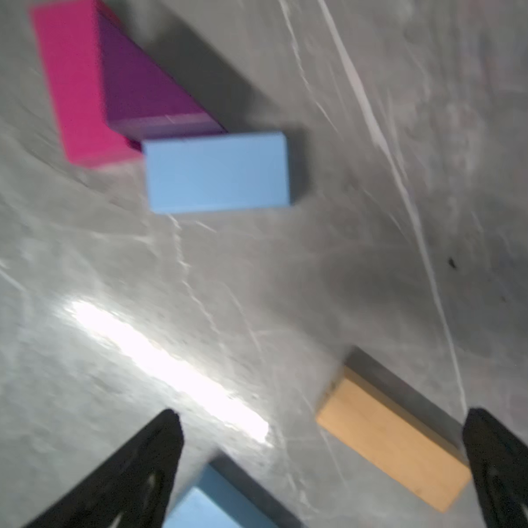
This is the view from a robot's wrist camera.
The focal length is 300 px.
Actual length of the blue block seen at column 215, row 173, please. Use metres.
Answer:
0.062
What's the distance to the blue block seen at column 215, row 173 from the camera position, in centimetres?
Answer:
12.9
